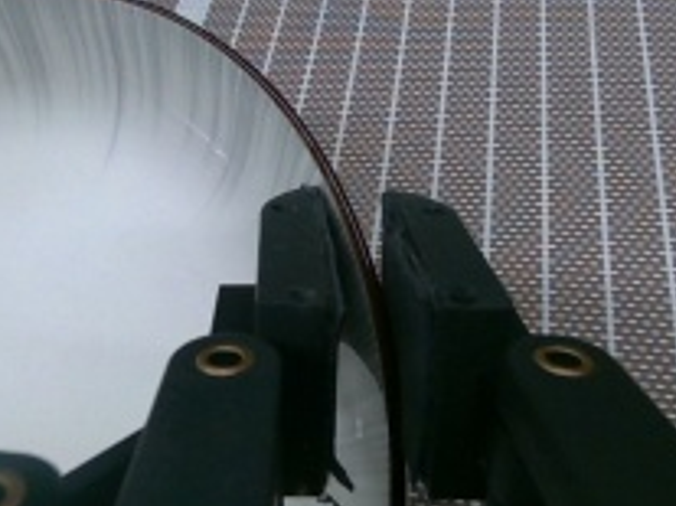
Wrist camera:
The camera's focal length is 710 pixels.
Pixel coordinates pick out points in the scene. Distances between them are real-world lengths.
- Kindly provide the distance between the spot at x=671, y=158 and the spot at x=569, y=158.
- 23 millimeters
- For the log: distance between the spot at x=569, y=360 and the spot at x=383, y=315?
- 26 millimeters
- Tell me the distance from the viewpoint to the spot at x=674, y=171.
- 169 millimeters
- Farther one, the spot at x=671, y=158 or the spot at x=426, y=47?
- the spot at x=426, y=47
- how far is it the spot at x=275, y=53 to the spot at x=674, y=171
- 110 millimeters
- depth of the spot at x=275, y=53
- 204 millimeters
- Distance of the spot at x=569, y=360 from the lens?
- 74 millimeters
